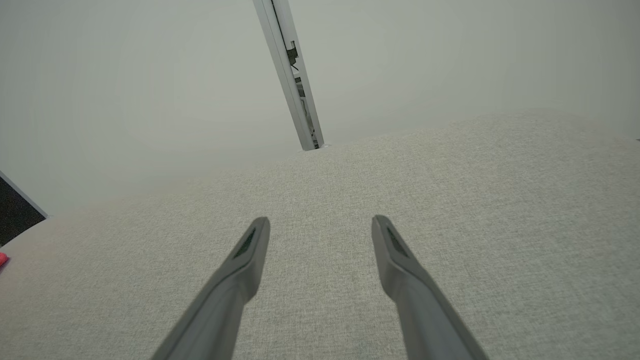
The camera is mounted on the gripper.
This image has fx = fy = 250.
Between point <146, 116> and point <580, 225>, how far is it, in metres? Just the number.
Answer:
0.854
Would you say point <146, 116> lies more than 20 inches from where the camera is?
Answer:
yes
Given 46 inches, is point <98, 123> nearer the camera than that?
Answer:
yes
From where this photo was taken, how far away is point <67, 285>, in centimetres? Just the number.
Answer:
26.2
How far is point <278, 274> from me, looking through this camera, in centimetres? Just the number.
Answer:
20.6
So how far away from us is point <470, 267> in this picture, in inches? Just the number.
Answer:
6.9
